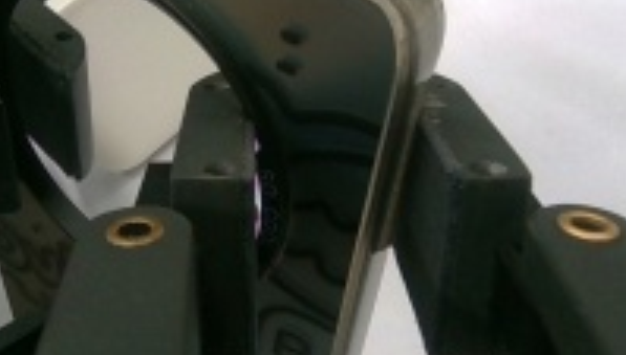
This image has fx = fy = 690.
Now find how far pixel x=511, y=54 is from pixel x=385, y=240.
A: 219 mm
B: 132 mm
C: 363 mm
A: 219 mm

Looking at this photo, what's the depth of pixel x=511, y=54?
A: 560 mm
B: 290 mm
B: 290 mm

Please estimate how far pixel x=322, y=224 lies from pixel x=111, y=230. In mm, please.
29 mm

